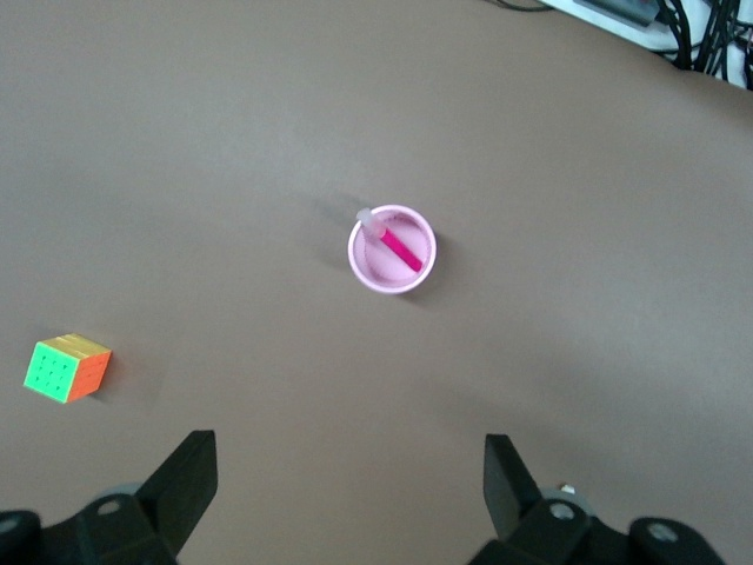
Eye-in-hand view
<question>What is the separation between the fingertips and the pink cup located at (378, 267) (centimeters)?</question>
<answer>Approximately 40.7 centimeters.</answer>
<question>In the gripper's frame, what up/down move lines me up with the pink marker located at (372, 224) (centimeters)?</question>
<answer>10.0 centimeters up.</answer>
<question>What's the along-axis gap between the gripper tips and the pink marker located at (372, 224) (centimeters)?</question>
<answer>Approximately 30.8 centimeters.</answer>
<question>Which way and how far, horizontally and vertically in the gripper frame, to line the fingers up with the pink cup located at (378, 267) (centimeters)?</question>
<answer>0.7 centimeters right and 5.1 centimeters up.</answer>
